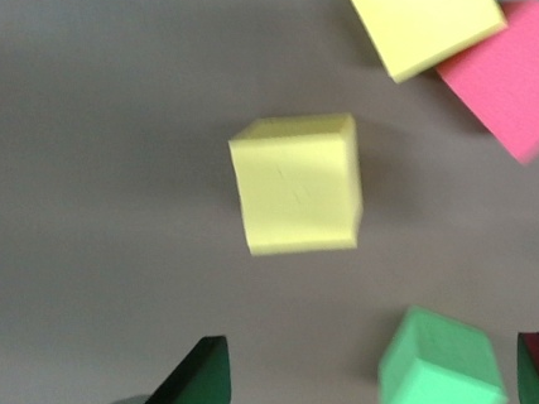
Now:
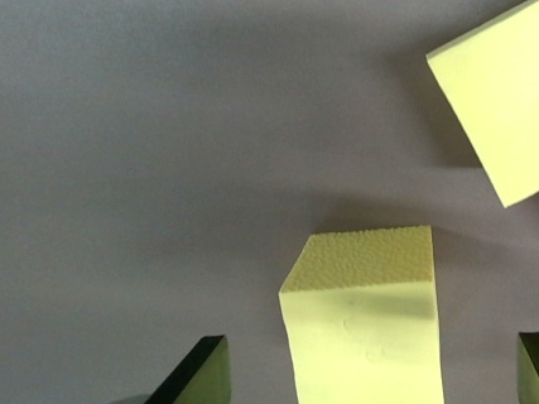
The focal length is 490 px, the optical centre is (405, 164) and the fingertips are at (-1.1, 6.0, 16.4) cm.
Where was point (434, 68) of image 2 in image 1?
out of view
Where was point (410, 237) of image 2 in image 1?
[333, 116]
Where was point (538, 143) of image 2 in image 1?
[416, 32]
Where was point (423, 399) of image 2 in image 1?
[337, 230]
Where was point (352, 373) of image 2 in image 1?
[285, 209]
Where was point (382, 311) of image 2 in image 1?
[306, 159]
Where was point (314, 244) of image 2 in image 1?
[260, 121]
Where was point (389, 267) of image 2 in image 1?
[312, 128]
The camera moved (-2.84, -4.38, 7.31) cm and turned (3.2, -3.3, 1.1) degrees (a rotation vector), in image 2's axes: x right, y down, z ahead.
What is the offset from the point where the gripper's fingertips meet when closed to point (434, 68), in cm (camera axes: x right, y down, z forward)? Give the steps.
Match in image 1: out of view, so can't triangulate
Estimated depth ~ 16.9 cm
Right of the camera = (x - centre x) * depth / focal length = (434 - 405) * 16.9 / 490 = 1.0 cm
Down from the camera = (y - centre y) * depth / focal length = (68 - 164) * 16.9 / 490 = -3.3 cm
Offset = (right, down, depth) - fingertips = (1.0, -3.3, 16.9) - (-1.1, 6.0, 16.4) = (2.1, -9.3, 0.5) cm
Is that point where the fingertips would close? no
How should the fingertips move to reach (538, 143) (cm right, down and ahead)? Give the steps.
Match in image 1: (416, 32)
Lens distortion: small
Without the rotation = (416, 32) rotated by (-3.2, 3.3, -1.1) degrees = (442, 60)
Parallax in x = 442 - 538 = -96 px
Pixels from centre = 442 - 405 = 37 px
Depth = (focal length * move right - pixels from centre * move ahead) / parallax = (490 * (-2.84) - 37 * 7.31) / (-96) = (-1391.6 - 270.47) / (-96) = -1662.07 / (-96) = 17.3 cm
Right of the camera = (x - centre x) * depth / focal length = (538 - 405) * 17.3 / 490 = 4.7 cm
Down from the camera = (y - centre y) * depth / focal length = (143 - 164) * 17.3 / 490 = -0.7 cm
Offset = (right, down, depth) - fingertips = (4.7, -0.7, 17.3) - (-1.1, 6.0, 16.4) = (5.8, -6.7, 0.9) cm
Is that point where the fingertips would close? no
